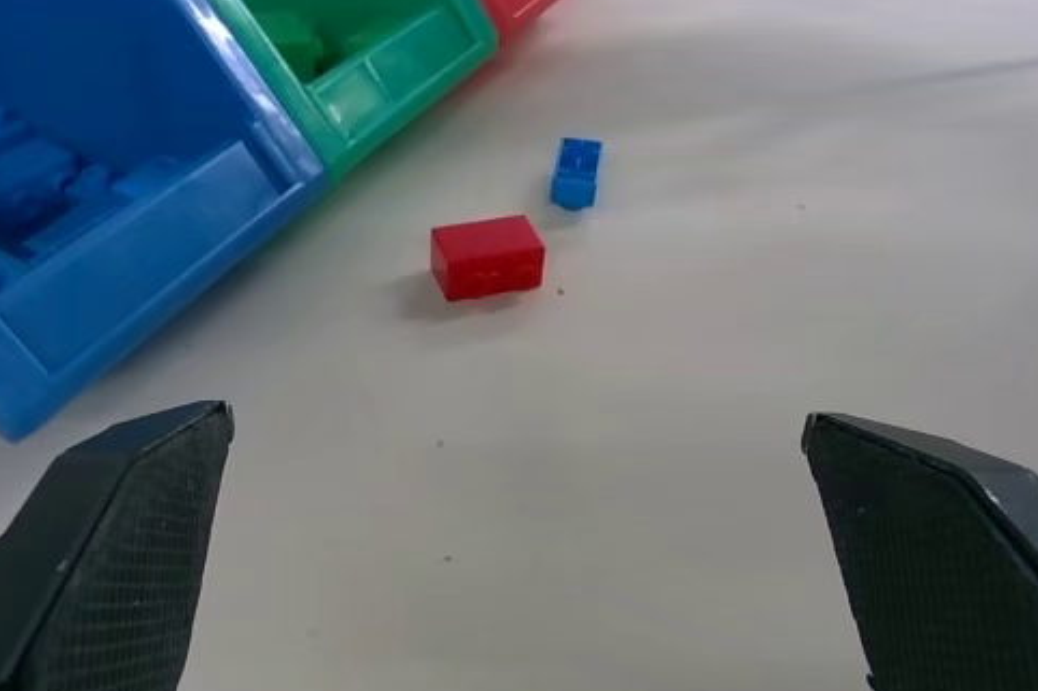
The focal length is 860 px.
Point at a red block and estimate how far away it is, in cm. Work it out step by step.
Location: (483, 259)
Edge pixels: (482, 220), (493, 292)
Size in the image = √((493 − 482)² + (292 − 220)²) = 73 px
Actual size ≈ 2.3 cm
Distance = focal length × actual size ÷ size in the image = 860 × 2.3 ÷ 73 = 27.1 cm
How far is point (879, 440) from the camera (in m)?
0.087
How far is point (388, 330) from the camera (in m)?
0.255
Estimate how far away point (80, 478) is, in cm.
7.3
